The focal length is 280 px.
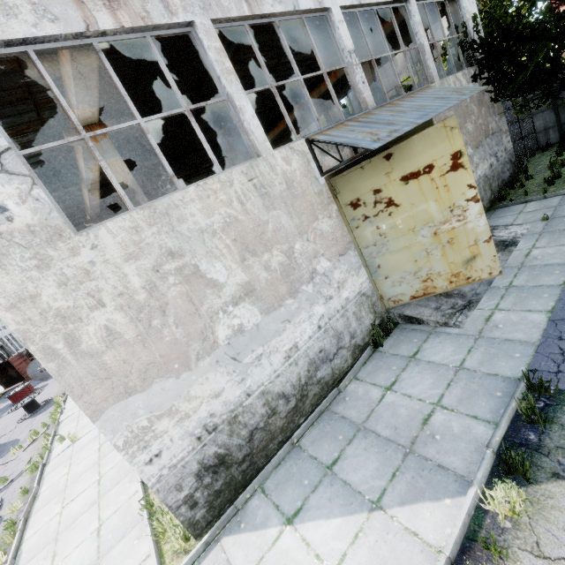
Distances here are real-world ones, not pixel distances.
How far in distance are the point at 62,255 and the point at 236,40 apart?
1067 cm

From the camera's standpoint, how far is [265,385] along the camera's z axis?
19.1ft

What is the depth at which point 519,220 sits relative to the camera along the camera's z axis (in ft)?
32.0

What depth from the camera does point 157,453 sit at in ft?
15.4

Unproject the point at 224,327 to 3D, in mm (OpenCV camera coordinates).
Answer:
(-1104, 851, 5395)

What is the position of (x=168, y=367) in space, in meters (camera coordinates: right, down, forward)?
(-1.95, 1.45, 4.82)

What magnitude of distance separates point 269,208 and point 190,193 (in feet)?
5.47

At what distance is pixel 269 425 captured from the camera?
584cm

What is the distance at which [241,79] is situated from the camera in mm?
13469

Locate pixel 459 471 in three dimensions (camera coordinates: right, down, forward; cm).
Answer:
(251, 268, 400)

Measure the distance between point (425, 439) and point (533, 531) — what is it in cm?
157

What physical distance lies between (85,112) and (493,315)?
10.4 meters

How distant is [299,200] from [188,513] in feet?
21.1

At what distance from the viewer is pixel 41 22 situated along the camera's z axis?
4070 mm

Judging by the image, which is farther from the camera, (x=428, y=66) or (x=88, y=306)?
(x=428, y=66)

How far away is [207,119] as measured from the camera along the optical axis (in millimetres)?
15938

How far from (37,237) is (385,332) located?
7.41 metres

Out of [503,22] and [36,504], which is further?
[503,22]

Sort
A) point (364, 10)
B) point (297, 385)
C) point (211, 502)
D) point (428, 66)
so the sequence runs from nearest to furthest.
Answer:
point (211, 502) → point (297, 385) → point (364, 10) → point (428, 66)

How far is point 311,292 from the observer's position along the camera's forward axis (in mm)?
6559

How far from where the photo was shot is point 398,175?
652 centimetres

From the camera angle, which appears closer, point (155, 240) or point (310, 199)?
point (155, 240)

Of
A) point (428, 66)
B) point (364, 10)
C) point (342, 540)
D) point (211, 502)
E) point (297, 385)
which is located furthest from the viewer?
point (428, 66)
